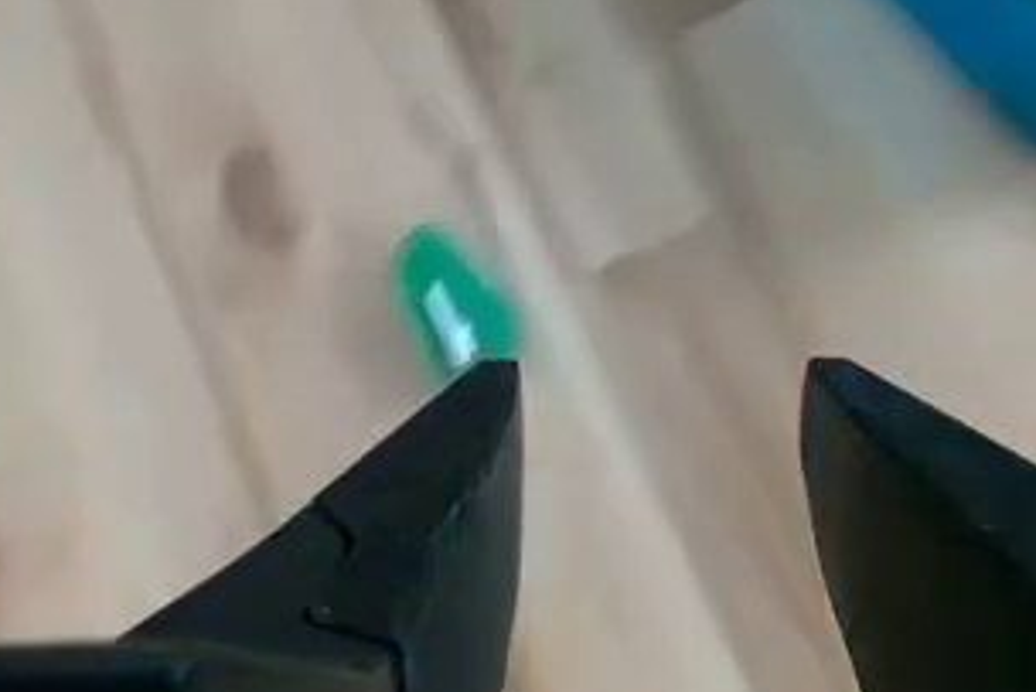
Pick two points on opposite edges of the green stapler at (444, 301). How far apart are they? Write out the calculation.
True size ≈ 2.3 cm
Endpoints: (411, 315), (497, 281)
Size in pixels = √((497 − 411)² + (315 − 281)²) = 92 px
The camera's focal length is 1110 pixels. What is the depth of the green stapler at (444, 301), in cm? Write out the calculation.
Distance from the camera = focal length × true size / size in pixels = 1110 × 2.3 / 92 = 27.8 cm
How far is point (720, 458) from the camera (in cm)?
27.6
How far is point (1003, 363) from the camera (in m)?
0.28
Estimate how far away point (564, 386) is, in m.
0.28
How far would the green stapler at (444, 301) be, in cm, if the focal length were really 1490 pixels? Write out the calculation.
Distance from the camera = focal length × true size / size in pixels = 1490 × 2.3 / 92 = 37.2 cm
